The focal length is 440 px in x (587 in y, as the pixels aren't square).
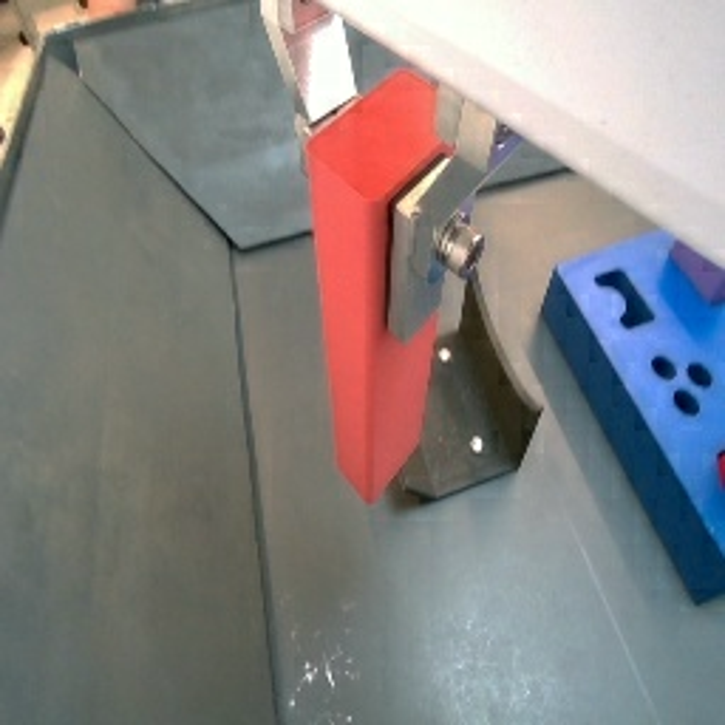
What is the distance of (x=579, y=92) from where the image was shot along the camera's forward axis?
0.207 feet

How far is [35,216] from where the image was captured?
354 mm

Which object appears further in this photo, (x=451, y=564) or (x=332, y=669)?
(x=451, y=564)

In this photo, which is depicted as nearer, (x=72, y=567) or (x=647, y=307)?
(x=72, y=567)

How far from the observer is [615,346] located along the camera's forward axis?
369 millimetres

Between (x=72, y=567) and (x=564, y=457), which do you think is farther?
(x=564, y=457)

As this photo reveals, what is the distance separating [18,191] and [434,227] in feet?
1.27

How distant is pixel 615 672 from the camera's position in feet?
1.00

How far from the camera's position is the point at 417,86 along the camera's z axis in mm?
125

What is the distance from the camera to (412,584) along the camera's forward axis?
0.34 meters

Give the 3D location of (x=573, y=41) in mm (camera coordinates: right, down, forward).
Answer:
(31, -34, 61)

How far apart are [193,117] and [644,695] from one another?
0.57 m

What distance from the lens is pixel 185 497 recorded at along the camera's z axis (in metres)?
0.33

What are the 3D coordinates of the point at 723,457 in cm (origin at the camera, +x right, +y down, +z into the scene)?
(26.5, 5.1, 31.4)

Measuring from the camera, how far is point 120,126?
485mm

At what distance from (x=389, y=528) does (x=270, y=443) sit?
123 millimetres

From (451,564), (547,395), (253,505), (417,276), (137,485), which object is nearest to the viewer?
(417,276)

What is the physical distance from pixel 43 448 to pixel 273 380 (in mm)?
199

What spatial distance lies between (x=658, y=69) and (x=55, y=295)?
384mm

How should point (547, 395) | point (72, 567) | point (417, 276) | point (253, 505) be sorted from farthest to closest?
point (547, 395)
point (253, 505)
point (72, 567)
point (417, 276)

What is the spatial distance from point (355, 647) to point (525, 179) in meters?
0.45

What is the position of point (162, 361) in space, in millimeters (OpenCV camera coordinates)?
(-162, -1, 374)

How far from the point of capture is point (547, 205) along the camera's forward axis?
0.53 meters
